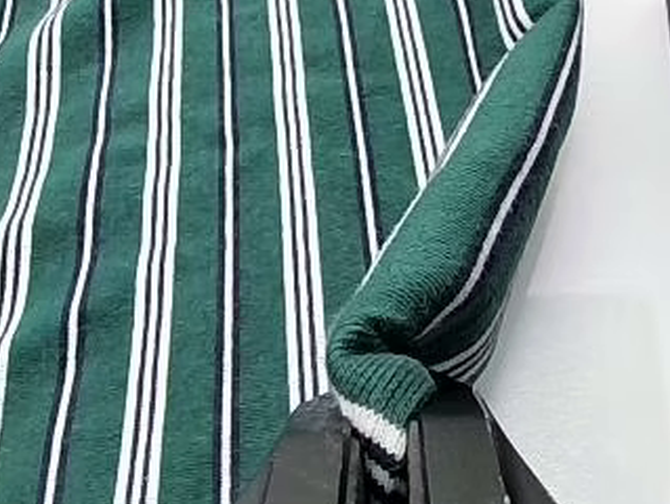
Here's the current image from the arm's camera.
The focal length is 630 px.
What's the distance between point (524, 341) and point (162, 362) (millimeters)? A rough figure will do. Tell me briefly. roughly 87 millimeters
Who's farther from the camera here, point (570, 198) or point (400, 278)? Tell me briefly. point (570, 198)
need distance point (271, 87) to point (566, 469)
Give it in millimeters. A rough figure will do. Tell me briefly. approx 130 millimeters
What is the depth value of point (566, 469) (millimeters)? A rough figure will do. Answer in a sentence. It's roughly 129 millimeters from the lens.
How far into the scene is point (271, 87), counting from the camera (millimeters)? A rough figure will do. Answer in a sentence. It's 193 millimeters away.
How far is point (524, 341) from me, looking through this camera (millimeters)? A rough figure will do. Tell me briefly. 148 millimeters.
